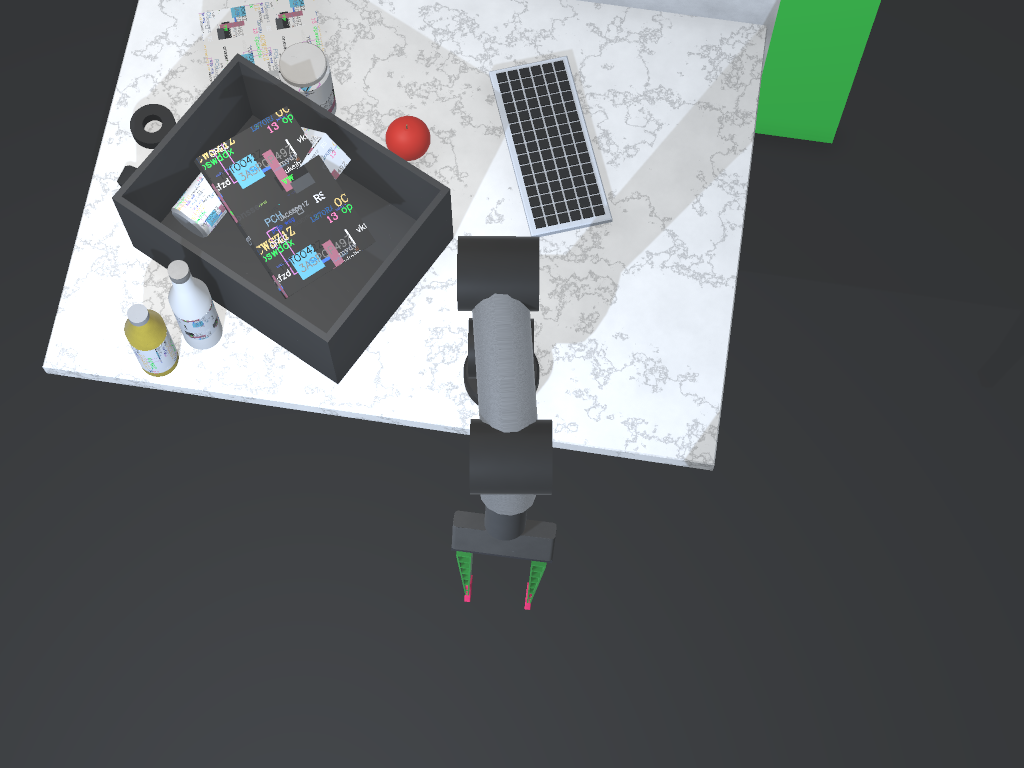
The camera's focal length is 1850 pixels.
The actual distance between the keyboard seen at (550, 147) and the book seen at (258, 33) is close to 0.51 m.
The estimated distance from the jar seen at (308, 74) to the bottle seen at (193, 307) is 0.42 m.
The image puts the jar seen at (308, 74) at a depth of 2.83 m.
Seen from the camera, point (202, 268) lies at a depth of 2.74 m.
